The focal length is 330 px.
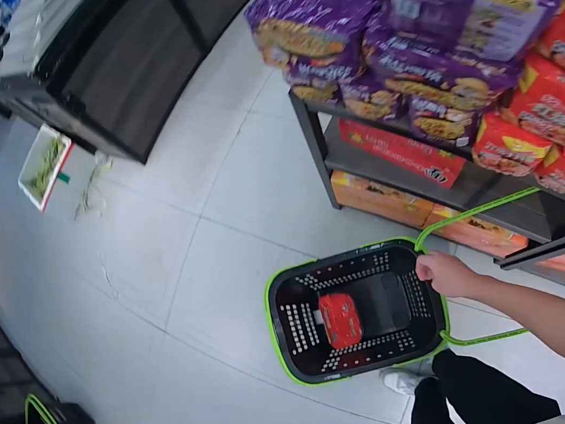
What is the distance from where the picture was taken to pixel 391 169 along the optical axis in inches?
36.00

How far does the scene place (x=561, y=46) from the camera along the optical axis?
25.0cm

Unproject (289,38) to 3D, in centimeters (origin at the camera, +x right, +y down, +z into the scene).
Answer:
(-0.7, -25.5, 44.2)

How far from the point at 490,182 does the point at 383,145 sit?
345 mm

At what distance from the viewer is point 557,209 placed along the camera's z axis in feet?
2.429

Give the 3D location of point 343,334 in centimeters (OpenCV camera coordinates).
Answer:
(21.2, 45.2, 115.0)

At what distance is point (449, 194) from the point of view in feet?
2.771

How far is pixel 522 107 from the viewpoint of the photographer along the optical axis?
361 mm

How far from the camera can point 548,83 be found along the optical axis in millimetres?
290

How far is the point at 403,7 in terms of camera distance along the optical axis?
0.945 feet

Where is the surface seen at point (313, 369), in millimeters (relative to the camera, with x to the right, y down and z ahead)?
(79, 509, 991)

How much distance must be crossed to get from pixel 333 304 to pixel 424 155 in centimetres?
65.5

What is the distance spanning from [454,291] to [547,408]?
0.302m

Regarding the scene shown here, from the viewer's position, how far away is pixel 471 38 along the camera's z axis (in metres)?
0.285

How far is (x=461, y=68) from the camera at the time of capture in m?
0.334
